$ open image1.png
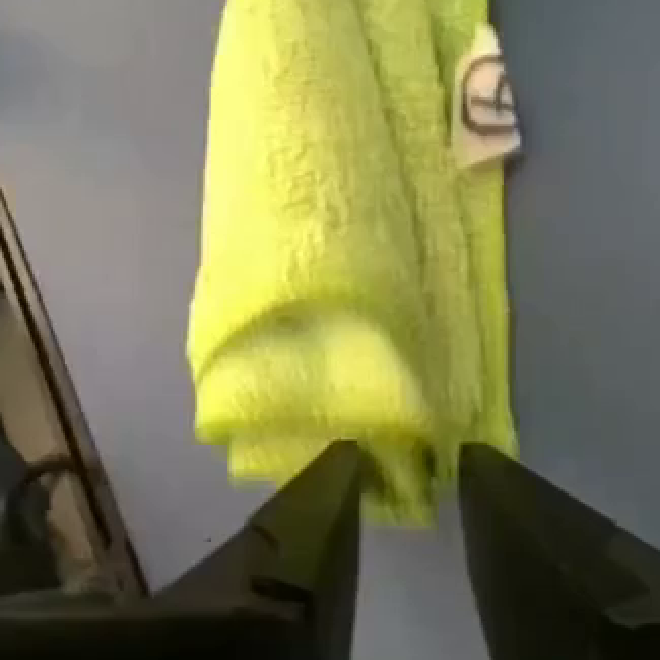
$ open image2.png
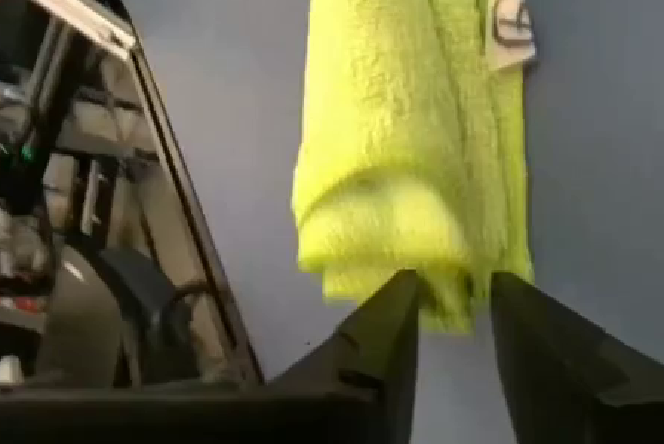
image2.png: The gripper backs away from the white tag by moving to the left.
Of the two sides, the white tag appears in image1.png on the right.
